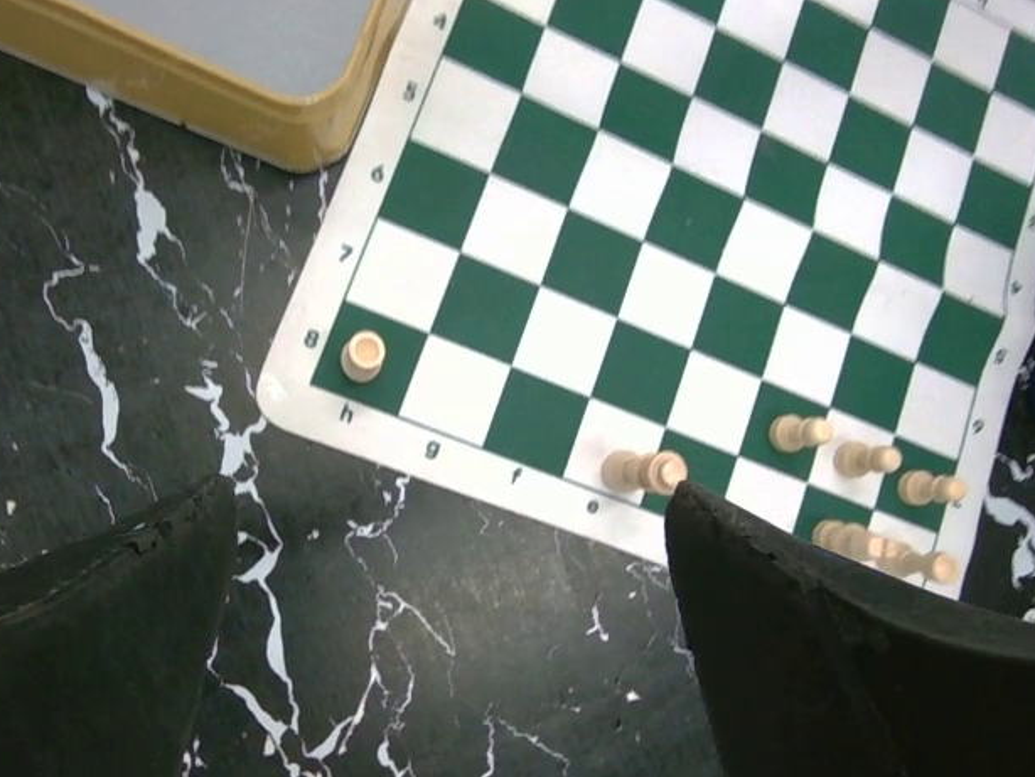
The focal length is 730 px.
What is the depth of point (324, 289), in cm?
29.3
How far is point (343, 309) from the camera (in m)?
0.294
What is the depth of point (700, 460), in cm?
32.0
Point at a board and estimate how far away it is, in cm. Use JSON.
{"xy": [695, 214], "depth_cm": 32.6}
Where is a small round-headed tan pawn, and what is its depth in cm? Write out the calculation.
Pixel: (798, 434)
Edges: (771, 434), (833, 434)
Apparent span = 833 - 771 = 62 px
True span ≈ 2.6 cm
Distance from the camera = focal length * true span / apparent span = 730 * 2.6 / 62 = 30.6 cm
